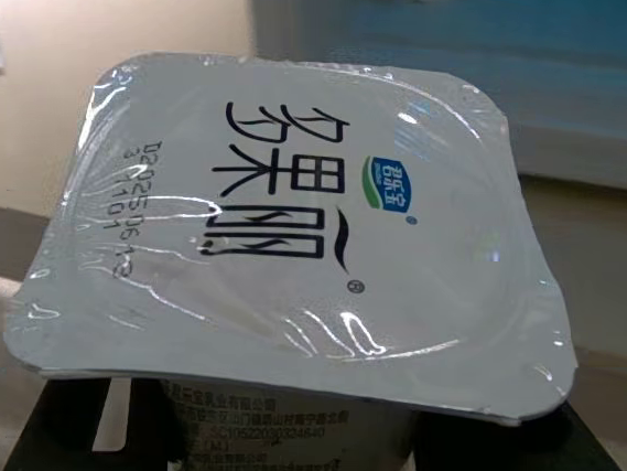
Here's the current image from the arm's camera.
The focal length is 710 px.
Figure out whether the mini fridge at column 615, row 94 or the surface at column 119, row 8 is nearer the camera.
the mini fridge at column 615, row 94

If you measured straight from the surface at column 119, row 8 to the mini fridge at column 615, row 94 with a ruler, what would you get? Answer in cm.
44.8 centimetres

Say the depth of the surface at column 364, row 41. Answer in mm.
515 millimetres

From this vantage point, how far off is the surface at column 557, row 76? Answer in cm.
47.8 centimetres

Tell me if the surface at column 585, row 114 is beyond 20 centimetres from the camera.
yes

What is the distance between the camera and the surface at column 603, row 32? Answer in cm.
51.0 centimetres

